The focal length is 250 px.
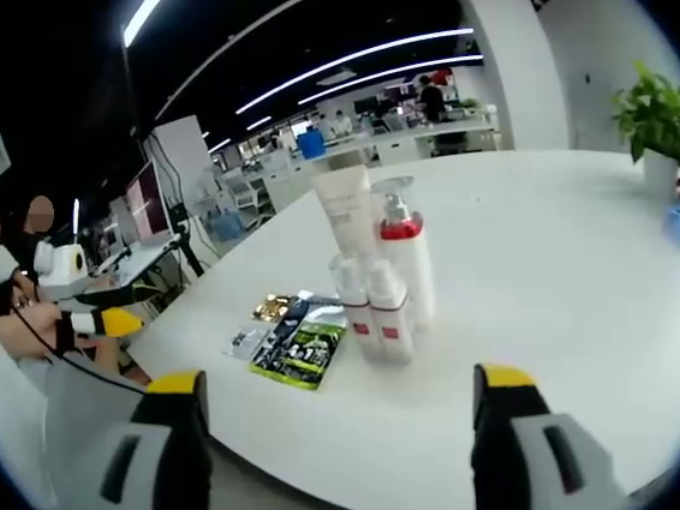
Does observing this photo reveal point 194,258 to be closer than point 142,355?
No

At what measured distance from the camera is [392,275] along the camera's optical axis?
0.656ft

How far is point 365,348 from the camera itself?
0.815ft

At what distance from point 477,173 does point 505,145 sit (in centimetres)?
228.9

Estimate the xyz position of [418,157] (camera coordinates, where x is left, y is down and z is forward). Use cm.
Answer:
(-74.9, -93.1, 219.5)

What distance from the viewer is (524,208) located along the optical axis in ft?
1.37

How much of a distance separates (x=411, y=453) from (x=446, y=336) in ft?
0.44

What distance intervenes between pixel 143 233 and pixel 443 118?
149.48 inches

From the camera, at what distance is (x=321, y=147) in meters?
2.87

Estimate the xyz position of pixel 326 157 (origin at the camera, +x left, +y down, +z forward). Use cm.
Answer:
(15.5, -109.8, 269.0)

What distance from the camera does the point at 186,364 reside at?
33.3cm

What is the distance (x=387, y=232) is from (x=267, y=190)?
3.11m

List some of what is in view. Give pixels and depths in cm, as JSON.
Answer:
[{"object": "upright bottles", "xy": [380, 271], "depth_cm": 19.8}]

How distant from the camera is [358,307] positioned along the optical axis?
0.714 ft

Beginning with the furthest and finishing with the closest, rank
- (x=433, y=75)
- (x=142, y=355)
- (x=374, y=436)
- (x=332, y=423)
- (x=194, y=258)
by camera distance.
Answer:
(x=433, y=75)
(x=194, y=258)
(x=142, y=355)
(x=332, y=423)
(x=374, y=436)

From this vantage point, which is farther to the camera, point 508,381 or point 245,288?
point 245,288

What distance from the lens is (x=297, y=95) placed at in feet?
15.43

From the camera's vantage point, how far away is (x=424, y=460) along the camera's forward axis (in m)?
0.14
